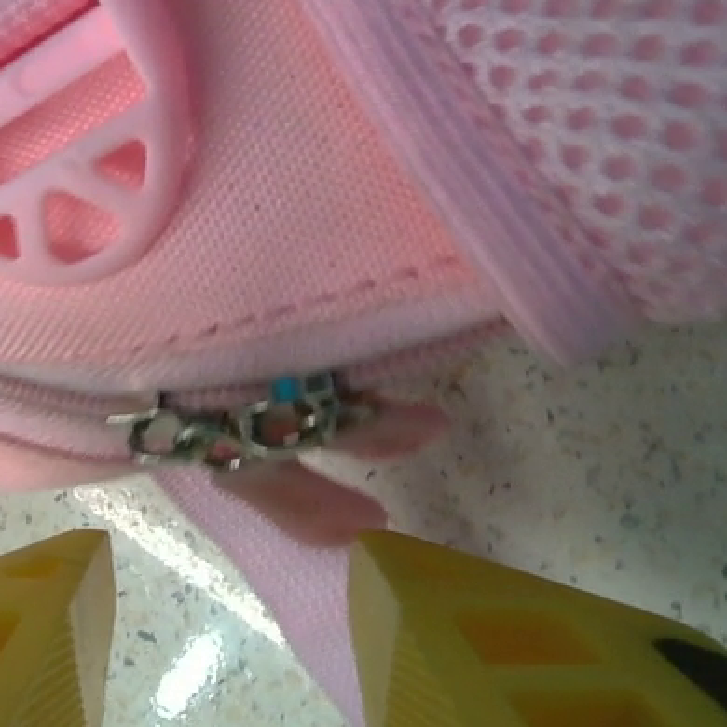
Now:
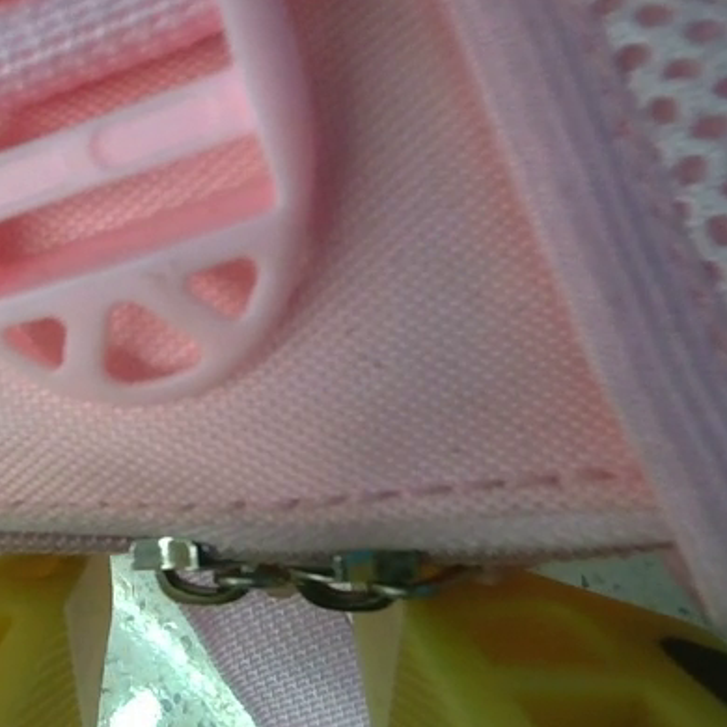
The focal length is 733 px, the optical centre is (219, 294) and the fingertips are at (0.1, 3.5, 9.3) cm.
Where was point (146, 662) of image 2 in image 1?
[195, 610]
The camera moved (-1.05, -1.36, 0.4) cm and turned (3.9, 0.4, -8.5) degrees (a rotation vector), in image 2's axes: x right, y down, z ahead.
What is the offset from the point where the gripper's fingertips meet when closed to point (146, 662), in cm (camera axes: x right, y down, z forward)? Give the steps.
Match in image 1: (195, 610)
Lens distortion: small
Without the rotation = (195, 610) rotated by (-3.9, -0.4, 8.5) degrees = (137, 663)
Disparity in x = 137 − 146 = -9 px, too small to triangulate
Depth ≈ 18.3 cm
Right of the camera = (x − centre x) × depth / focal length = (146 − 219) × 18.3 / 733 = -1.8 cm
Down from the camera = (y − centre y) × depth / focal length = (662 − 294) × 18.3 / 733 = 9.2 cm
From the fingertips = (right, down, depth) − fingertips = (-1.8, 9.2, 18.3) − (0.1, 3.5, 9.3) = (-1.9, 5.7, 9.0) cm
Is that point where the fingertips would close? no
